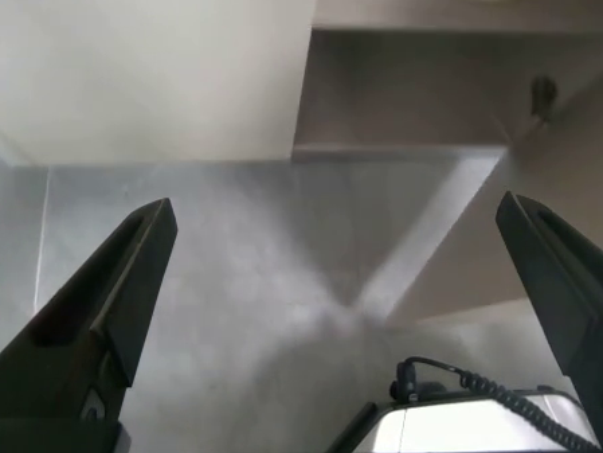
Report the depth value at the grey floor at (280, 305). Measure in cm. The grey floor at (280, 305) sits about 75.5 centimeters away.
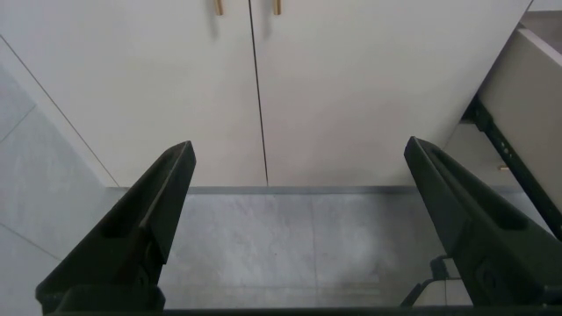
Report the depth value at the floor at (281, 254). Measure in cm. The floor at (281, 254) sits about 72.1 centimeters away.
